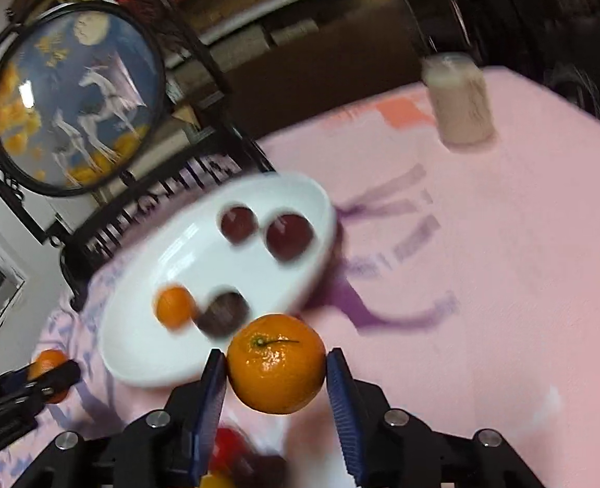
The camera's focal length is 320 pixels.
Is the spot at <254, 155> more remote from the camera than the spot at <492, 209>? Yes.
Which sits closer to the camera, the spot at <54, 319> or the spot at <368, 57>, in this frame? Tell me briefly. The spot at <54, 319> is nearer the lens.
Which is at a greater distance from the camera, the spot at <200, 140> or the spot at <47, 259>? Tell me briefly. The spot at <47, 259>, I'd say.
